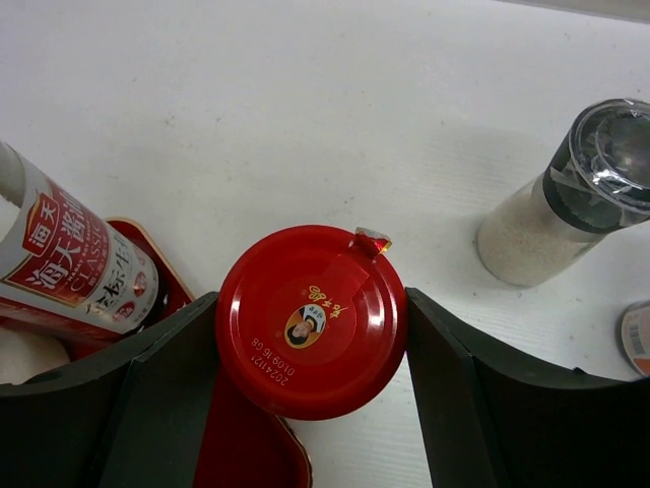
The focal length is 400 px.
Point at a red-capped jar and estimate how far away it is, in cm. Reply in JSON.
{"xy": [312, 305], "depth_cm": 13.0}
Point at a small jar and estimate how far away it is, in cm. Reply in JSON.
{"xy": [592, 192], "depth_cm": 18.0}
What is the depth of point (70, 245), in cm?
17.3
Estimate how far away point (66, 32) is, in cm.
38.1
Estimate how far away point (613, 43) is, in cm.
38.0
